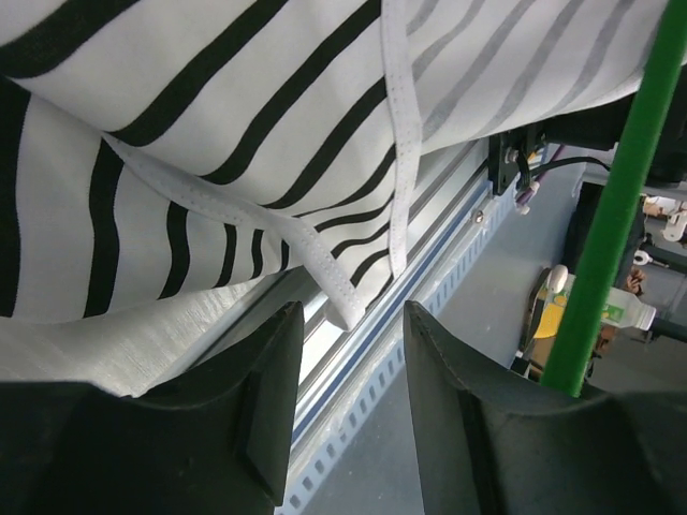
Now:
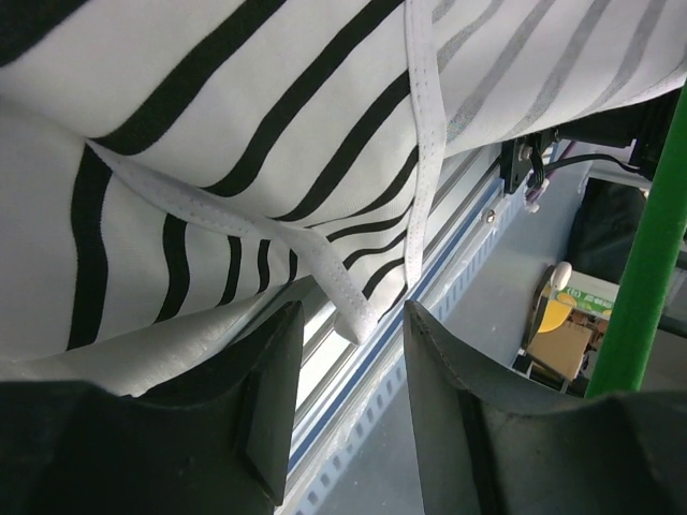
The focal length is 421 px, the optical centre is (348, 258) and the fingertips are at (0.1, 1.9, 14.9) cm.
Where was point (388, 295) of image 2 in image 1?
[375, 283]
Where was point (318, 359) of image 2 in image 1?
[311, 348]
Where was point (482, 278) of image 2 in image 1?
[473, 277]
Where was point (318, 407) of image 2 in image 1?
[311, 394]
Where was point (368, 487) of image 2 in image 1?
[363, 479]
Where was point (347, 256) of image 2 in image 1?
[334, 246]
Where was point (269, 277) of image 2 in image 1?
[263, 264]
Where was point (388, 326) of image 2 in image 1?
[379, 318]
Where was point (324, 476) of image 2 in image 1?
[318, 463]
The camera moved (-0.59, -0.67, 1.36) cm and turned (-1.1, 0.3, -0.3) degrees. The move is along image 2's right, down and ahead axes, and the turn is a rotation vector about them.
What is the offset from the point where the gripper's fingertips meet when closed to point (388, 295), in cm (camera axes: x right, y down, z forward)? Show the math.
Match in image 1: (375, 283)
Lens distortion: small
Without the rotation = (375, 283) rotated by (1.1, -0.3, 0.3) degrees = (373, 275)
Disparity in y = 275 - 295 = -20 px
Pixels from centre = 275 - 258 = 17 px
Depth = (focal length * move down - pixels from centre * move ahead) / disparity = (421 * (-0.67) - 17 * 1.36) / (-20) = (-282.07 - 23.12) / (-20) = -305.19 / (-20) = 15.3 cm
Right of the camera = (x - centre x) * depth / focal length = (388 - 348) * 15.3 / 421 = 1.5 cm
Down from the camera = (y - centre y) * depth / focal length = (295 - 258) * 15.3 / 421 = 1.3 cm
Offset = (right, down, depth) - fingertips = (1.5, 1.3, 15.3) - (0.1, 1.9, 14.9) = (1.4, -0.6, 0.4) cm
Between the fingers? maybe
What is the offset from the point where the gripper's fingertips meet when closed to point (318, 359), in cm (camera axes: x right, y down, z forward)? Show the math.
Match in image 1: (311, 348)
Lens distortion: small
Without the rotation = (311, 348) rotated by (1.1, -0.3, 0.3) degrees = (308, 339)
Disparity in y = 339 - 359 = -20 px
Pixels from centre = 339 - 258 = 81 px
Depth = (focal length * move down - pixels from centre * move ahead) / disparity = (421 * (-0.67) - 81 * 1.36) / (-20) = (-282.07 - 110.16) / (-20) = -392.23 / (-20) = 19.6 cm
Right of the camera = (x - centre x) * depth / focal length = (318 - 348) * 19.6 / 421 = -1.4 cm
Down from the camera = (y - centre y) * depth / focal length = (359 - 258) * 19.6 / 421 = 4.7 cm
Offset = (right, down, depth) - fingertips = (-1.4, 4.7, 19.6) - (0.1, 1.9, 14.9) = (-1.5, 2.8, 4.7) cm
Between the fingers? no
